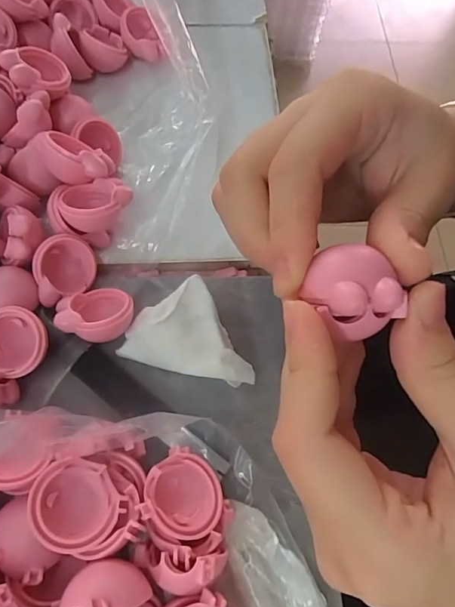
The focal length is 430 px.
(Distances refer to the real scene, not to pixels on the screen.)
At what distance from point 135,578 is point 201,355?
88 millimetres

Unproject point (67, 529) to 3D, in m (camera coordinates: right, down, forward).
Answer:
(-0.054, 0.076, 0.135)

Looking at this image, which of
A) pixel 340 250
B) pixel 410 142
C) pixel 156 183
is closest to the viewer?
pixel 340 250

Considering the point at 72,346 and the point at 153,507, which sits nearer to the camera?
the point at 153,507

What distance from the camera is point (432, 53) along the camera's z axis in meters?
1.838

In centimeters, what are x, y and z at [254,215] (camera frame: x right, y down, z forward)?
(0.9, -3.0, 15.2)

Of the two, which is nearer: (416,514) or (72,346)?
(416,514)

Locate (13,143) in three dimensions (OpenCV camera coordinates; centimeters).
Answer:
(-10.6, -7.9, 20.6)

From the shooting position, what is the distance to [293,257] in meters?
0.135

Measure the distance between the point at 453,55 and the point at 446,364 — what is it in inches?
85.67

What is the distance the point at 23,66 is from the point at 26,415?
0.545 ft

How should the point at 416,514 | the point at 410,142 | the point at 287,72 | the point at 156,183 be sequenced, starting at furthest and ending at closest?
1. the point at 287,72
2. the point at 156,183
3. the point at 410,142
4. the point at 416,514

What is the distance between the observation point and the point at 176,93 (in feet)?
0.863

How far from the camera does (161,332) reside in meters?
0.188

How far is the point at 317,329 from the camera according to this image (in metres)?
0.124

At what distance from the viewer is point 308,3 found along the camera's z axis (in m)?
1.354

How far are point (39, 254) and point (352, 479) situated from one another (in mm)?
153

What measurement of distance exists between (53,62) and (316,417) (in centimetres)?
22.7

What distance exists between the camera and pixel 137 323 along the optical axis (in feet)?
0.626

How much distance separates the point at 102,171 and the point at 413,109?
0.129 m

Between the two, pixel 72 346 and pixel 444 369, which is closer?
pixel 444 369

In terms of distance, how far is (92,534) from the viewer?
0.133m

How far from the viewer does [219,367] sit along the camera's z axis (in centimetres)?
18.5
